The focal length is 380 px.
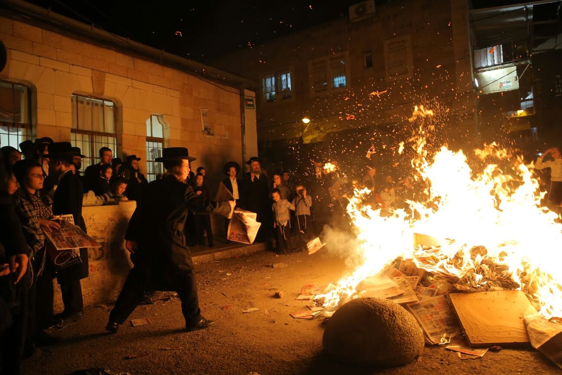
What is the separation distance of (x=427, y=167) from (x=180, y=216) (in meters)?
7.26

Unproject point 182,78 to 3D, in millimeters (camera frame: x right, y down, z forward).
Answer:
(-3184, -3518, 12328)

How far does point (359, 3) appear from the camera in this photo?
1762 centimetres

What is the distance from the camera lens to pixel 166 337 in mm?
4625

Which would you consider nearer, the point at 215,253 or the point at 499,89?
the point at 215,253

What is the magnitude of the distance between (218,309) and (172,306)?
77 cm

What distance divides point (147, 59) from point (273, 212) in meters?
5.87

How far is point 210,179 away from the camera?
1308 cm

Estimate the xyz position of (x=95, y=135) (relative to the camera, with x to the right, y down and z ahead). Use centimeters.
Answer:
(-492, -138, 1009)

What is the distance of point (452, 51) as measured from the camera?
1617 centimetres

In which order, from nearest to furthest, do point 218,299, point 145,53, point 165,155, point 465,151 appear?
point 165,155 → point 218,299 → point 145,53 → point 465,151

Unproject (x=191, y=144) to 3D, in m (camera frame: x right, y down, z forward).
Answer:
(-2.93, -1.42, 12.47)

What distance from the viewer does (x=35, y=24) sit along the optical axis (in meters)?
8.63

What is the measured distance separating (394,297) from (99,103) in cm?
912

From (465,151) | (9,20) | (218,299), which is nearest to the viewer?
(218,299)

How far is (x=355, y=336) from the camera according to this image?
12.2 feet

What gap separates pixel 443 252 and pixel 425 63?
43.9ft

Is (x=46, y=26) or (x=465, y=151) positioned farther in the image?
(x=465, y=151)

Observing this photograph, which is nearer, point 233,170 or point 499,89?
point 233,170

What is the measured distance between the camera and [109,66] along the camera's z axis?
10.2 metres

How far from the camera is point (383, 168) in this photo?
17.3 metres

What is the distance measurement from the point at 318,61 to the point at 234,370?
17673 mm

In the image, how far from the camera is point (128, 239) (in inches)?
193
